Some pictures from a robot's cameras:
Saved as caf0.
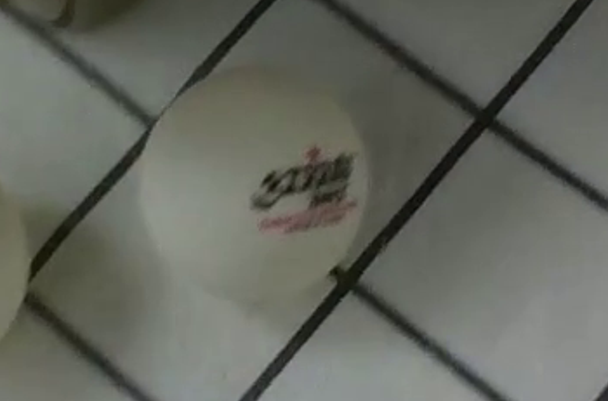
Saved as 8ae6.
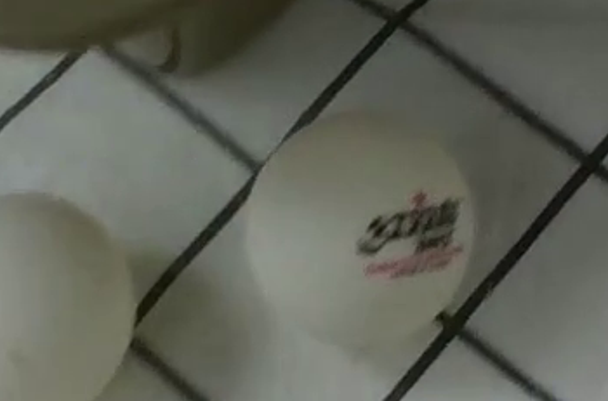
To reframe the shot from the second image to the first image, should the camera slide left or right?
right
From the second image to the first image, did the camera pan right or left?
right
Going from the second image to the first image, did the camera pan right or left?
right
